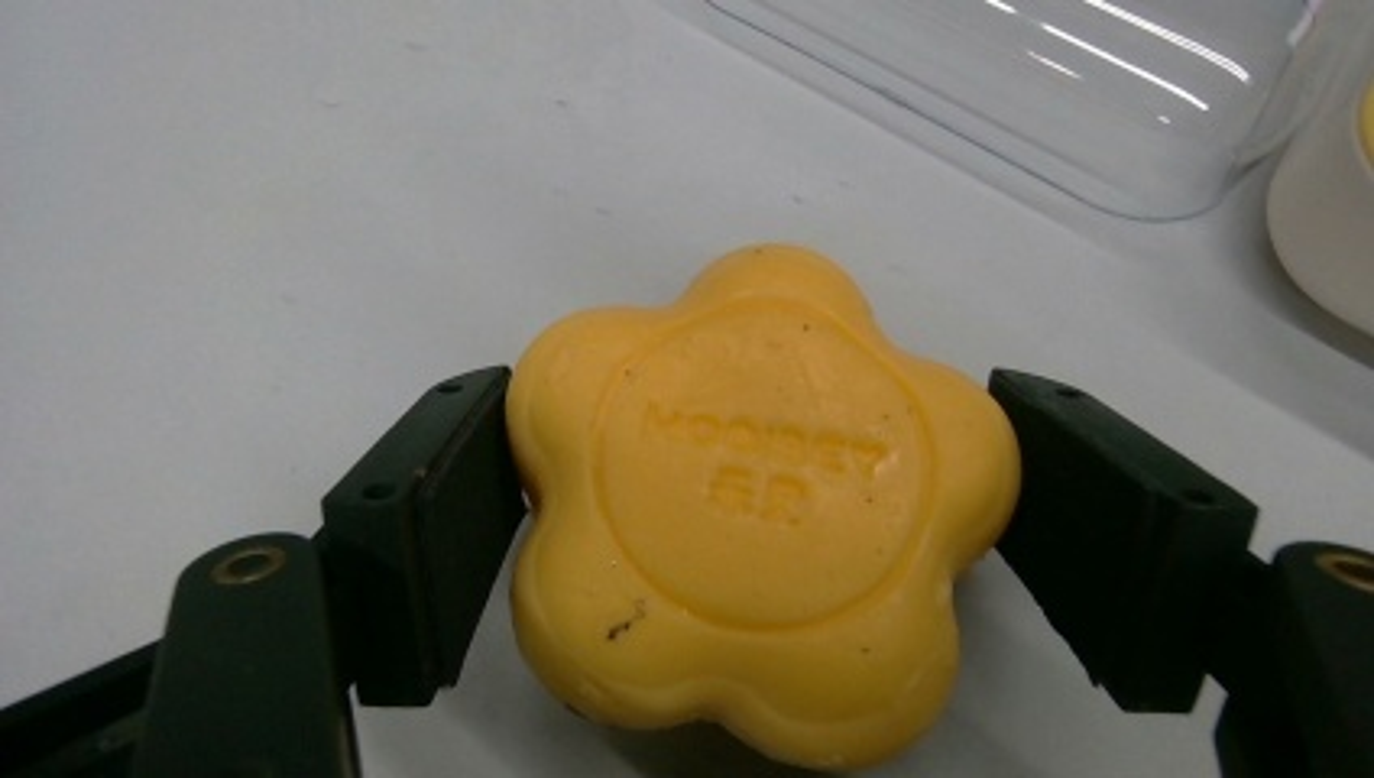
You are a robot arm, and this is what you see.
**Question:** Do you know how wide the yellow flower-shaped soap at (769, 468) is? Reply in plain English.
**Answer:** Just about 1.9 inches.

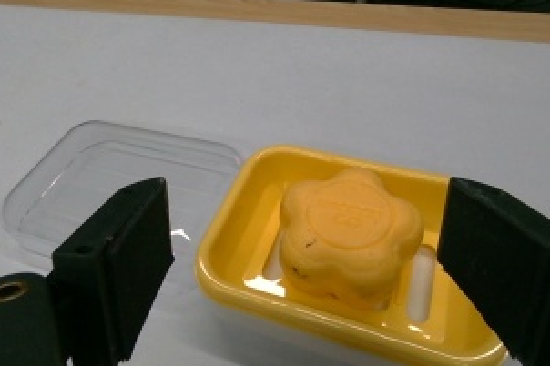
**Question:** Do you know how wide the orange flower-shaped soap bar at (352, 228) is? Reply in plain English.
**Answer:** Just about 2.3 inches.

